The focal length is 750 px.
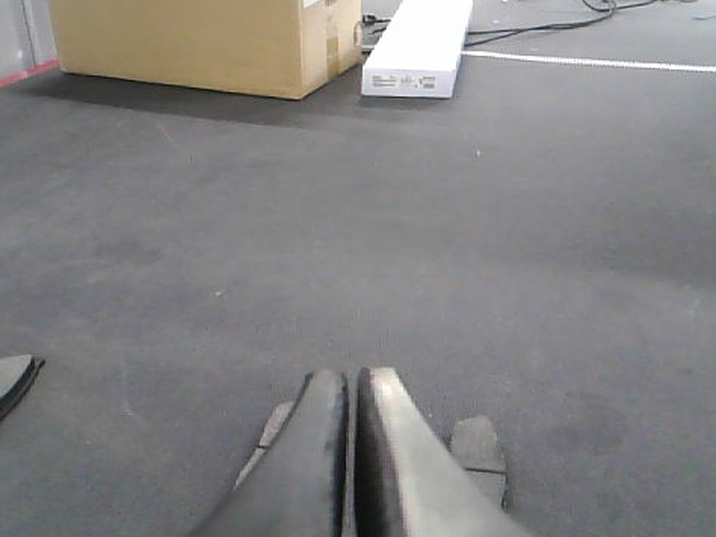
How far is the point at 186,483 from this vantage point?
1.512 ft

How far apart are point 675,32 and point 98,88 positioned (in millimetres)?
1104

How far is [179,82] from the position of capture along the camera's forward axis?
118.7 centimetres

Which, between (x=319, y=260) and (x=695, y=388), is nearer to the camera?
(x=695, y=388)

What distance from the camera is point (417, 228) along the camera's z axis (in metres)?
0.749

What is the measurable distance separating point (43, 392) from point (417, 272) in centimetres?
32.3

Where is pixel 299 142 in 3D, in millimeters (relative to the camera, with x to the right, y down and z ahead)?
(-76, -166, 969)

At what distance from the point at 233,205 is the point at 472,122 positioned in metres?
0.396

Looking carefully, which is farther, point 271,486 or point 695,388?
point 695,388

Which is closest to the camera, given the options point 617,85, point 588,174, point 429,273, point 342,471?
point 342,471

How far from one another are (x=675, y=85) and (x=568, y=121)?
0.843ft

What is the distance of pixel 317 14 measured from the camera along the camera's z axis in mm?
1115

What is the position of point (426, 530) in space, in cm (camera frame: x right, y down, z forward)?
(0.7, 2.6, 7.4)

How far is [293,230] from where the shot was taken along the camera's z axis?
29.58 inches

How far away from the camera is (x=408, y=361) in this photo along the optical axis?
0.560 m

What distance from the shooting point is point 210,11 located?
1.102 metres

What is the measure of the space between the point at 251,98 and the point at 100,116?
0.734 ft

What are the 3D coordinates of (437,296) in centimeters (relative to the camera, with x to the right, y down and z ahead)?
(6.8, 2.4, 64.0)

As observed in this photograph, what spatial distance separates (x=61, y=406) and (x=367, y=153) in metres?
0.525

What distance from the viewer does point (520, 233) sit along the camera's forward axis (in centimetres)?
74.1

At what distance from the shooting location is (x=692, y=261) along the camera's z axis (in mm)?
686

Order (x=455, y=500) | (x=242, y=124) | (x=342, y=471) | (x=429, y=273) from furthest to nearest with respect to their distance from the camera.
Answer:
(x=242, y=124) → (x=429, y=273) → (x=342, y=471) → (x=455, y=500)

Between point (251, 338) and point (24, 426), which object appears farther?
point (251, 338)
